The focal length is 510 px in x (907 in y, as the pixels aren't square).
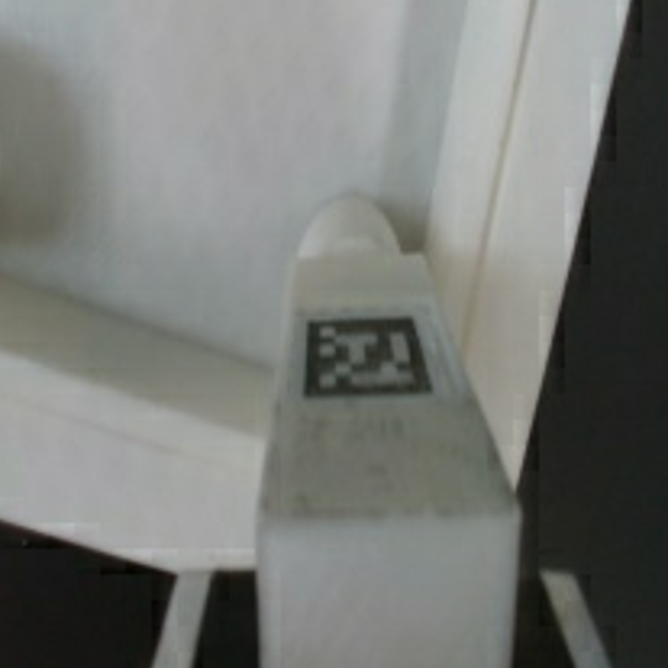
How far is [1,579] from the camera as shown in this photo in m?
0.17

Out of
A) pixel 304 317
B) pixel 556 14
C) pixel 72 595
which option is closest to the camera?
pixel 304 317

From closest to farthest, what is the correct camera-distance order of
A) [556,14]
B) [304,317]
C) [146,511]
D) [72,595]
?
[304,317] < [556,14] < [146,511] < [72,595]

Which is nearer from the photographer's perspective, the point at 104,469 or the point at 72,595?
the point at 104,469

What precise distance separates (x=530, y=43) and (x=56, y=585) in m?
0.17

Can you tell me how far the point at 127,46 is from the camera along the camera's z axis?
0.447ft

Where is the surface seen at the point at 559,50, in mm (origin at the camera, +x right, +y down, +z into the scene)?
(51, -36, 114)

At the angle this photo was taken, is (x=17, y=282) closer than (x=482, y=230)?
No

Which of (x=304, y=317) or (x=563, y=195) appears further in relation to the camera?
(x=563, y=195)

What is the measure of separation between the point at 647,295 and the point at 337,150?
99 millimetres

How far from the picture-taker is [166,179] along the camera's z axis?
5.65 inches

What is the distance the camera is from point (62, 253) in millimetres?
146

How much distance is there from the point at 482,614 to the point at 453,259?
0.07m

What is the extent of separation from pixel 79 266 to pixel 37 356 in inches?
0.91

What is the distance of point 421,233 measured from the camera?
15.0cm

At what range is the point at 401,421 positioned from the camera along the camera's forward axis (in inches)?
2.81

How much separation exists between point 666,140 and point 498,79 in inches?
2.65

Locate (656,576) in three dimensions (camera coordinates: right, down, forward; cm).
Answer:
(11.3, 4.8, 17.8)

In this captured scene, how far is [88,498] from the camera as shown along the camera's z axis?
13.2cm

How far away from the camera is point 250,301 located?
15.1 centimetres

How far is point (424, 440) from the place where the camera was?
67mm

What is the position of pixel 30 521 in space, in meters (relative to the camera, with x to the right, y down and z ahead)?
(-0.078, 0.027, 0.132)
